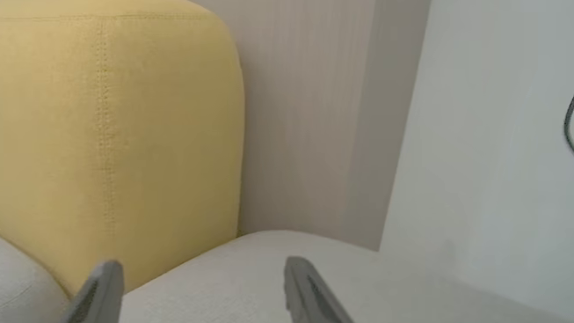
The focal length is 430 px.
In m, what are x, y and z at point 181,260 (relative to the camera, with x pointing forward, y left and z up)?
(0.624, 0.157, -0.148)

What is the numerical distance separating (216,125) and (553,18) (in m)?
0.522

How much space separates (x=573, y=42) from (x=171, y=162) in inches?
24.10

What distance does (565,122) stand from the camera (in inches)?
27.30

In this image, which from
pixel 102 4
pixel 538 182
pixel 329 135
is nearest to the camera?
pixel 102 4

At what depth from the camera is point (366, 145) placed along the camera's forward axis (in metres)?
0.718

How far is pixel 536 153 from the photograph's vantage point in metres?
0.785

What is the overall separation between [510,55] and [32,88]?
2.343 ft

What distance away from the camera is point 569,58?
0.744 meters

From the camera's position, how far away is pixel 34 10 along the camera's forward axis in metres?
0.559

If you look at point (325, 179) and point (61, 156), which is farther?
point (325, 179)

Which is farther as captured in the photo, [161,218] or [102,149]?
[161,218]

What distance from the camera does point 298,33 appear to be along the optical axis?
679 mm

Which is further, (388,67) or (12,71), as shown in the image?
(388,67)

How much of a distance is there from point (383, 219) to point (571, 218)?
0.299 m

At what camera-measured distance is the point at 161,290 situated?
452 mm

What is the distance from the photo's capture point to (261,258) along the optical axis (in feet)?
1.800

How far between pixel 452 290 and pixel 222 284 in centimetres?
26.1

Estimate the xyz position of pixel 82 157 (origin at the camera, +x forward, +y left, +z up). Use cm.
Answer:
(49.5, 24.6, 0.9)

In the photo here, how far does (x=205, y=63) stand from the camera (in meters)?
0.603

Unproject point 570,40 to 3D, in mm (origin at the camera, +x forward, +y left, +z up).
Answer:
(739, -407, 170)

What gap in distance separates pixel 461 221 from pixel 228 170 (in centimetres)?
45.3

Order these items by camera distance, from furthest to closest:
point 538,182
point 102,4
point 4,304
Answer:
point 538,182 → point 102,4 → point 4,304
